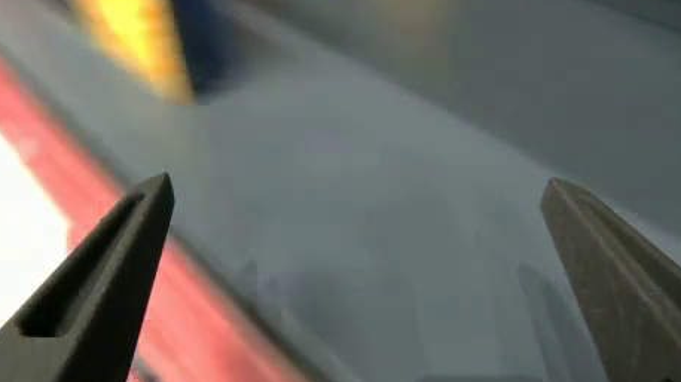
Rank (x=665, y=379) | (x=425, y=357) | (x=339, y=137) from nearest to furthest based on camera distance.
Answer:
(x=665, y=379) → (x=425, y=357) → (x=339, y=137)

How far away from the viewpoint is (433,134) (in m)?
0.222

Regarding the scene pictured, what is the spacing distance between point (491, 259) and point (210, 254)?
10.4 centimetres

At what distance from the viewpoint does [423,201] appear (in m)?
0.196

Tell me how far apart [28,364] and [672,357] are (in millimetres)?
99

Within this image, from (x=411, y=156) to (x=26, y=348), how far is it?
0.167 meters

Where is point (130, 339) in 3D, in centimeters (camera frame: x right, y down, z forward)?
(-4.2, 2.9, 9.4)

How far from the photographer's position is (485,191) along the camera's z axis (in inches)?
7.87

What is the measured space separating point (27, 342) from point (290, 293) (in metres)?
0.104

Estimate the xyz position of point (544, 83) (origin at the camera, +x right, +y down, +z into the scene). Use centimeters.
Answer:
(10.2, -5.3, 24.6)

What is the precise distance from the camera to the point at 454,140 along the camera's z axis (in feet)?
0.718

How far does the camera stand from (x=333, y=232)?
0.607ft

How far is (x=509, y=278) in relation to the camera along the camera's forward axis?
6.89 inches

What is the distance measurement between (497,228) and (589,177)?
2.11 inches

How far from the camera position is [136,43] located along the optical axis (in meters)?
0.229

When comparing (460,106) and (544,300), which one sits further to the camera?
(460,106)

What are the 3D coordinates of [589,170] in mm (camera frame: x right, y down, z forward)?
(106, -9, 211)

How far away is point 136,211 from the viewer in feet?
0.353

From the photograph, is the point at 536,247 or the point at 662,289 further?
the point at 536,247

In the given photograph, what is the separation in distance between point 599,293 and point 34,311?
10.6 cm

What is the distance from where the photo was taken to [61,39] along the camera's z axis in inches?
10.36

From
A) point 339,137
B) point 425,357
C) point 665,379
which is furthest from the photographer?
point 339,137

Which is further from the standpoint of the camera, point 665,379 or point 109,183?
point 109,183
